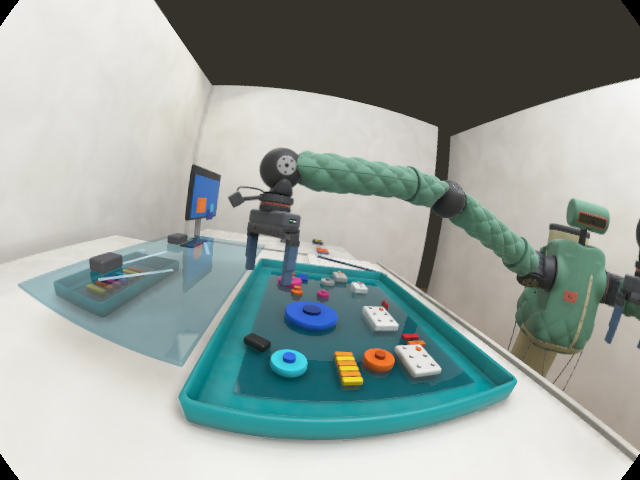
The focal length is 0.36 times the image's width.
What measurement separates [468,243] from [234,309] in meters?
2.90

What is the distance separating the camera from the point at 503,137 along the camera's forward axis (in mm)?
1923

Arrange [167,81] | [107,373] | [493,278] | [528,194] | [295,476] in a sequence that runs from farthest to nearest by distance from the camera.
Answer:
[493,278] > [528,194] > [167,81] > [107,373] > [295,476]

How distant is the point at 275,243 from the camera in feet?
6.20

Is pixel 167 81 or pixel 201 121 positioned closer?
pixel 167 81

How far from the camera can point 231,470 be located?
0.18 meters

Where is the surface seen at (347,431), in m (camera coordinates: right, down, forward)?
(0.041, 0.283, 0.259)

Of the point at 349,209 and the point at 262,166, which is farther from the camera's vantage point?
the point at 349,209

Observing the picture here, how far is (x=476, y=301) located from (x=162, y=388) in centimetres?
291.8

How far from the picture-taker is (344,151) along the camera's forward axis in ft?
9.02

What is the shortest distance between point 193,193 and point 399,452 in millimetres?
1365

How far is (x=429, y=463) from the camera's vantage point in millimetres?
205

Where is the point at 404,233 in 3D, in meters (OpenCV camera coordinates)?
(1.139, -0.088, 2.986)

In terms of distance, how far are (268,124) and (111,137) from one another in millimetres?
1897

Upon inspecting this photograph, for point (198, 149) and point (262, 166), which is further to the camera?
point (198, 149)

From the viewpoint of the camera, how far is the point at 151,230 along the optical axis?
1869mm

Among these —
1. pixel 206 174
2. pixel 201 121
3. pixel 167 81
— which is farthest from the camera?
pixel 201 121

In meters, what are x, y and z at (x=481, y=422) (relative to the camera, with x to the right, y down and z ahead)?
(0.311, 0.352, 0.269)

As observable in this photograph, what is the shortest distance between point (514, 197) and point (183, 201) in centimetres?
381.0

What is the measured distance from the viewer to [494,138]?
6.811ft

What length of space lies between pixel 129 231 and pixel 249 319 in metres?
1.71

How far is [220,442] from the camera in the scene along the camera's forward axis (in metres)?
0.22

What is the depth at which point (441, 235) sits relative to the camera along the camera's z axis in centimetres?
316.8
